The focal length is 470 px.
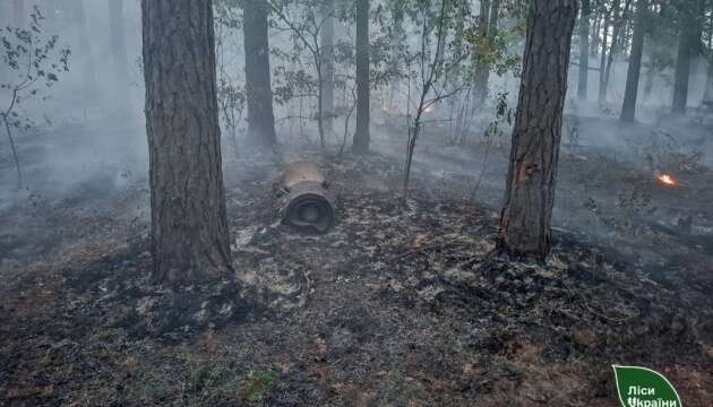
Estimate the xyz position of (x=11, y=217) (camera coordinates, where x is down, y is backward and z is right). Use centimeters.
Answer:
(25, -827, -612)

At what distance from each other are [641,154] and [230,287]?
13488 mm

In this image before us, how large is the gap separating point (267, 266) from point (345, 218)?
75.7 inches

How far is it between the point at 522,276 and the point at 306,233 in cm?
303

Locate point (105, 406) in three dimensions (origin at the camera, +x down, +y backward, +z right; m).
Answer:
(1.57, -3.60, -1.94)

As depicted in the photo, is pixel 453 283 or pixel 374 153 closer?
pixel 453 283

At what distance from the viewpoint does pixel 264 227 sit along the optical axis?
6793 mm

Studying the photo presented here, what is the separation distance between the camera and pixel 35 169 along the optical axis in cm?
1148

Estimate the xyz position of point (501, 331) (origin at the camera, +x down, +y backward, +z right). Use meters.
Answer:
(1.22, -4.42, 1.38)

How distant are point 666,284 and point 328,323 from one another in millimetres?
3942

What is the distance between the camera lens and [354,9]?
38.1 feet

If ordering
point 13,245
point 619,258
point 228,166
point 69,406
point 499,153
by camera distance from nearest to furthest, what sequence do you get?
point 69,406, point 619,258, point 13,245, point 228,166, point 499,153

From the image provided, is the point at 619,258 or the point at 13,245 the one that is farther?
the point at 13,245

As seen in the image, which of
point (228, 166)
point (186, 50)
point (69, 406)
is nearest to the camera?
point (69, 406)

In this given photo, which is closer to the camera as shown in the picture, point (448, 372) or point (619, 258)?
point (448, 372)

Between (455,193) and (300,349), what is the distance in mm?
5923

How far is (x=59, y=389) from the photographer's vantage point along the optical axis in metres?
3.77

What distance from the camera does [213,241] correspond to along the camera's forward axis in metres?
5.12

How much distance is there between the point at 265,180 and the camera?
9.48 meters

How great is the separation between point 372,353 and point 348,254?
199 cm

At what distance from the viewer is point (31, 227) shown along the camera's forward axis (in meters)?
7.80

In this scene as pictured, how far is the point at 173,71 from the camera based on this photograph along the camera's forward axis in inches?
185

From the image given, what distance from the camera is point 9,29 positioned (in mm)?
9445
